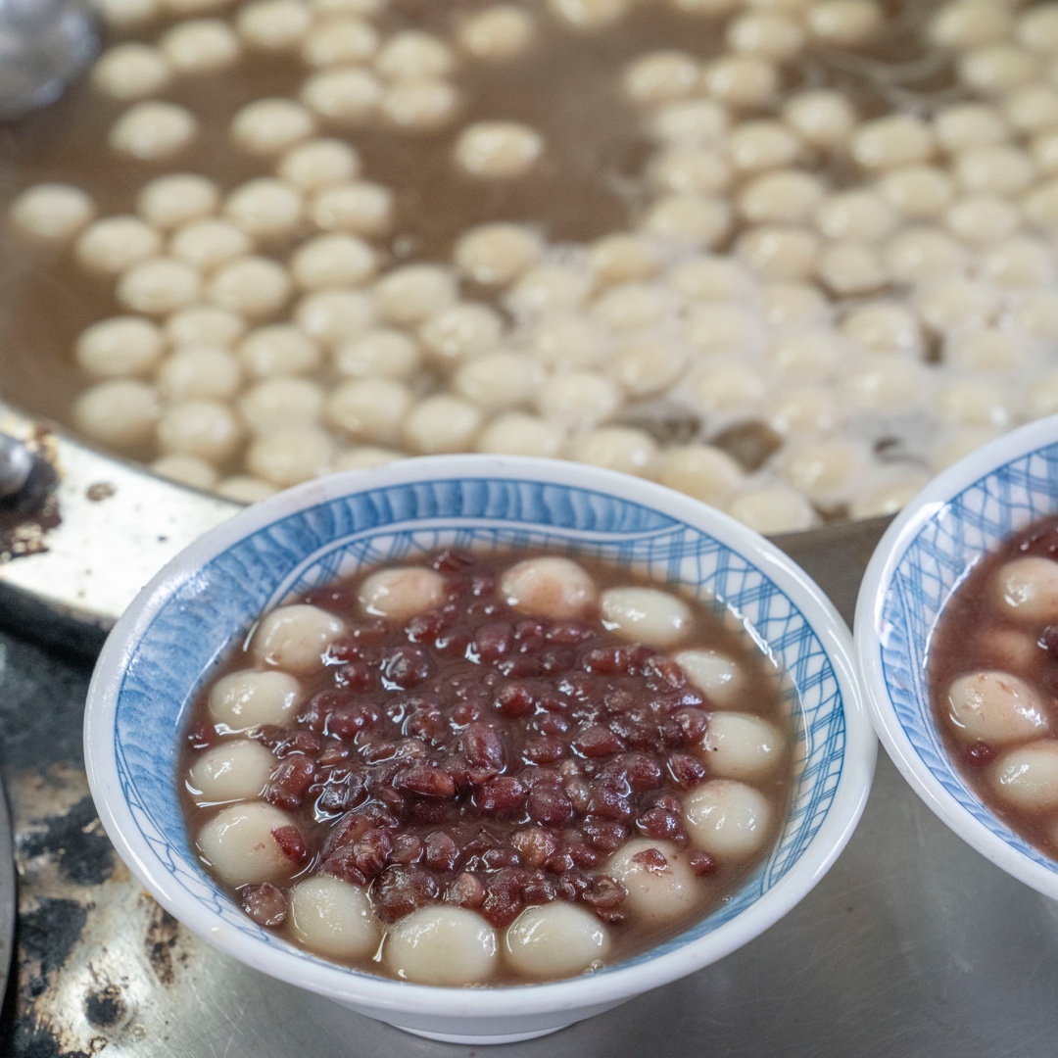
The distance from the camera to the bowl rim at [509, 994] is 0.33 metres.
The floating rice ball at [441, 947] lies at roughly 0.35 metres from the camera.
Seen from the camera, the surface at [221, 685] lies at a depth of 0.39 metres.
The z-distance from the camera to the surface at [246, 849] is 0.36 metres.
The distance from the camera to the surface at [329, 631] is 0.40 metres.
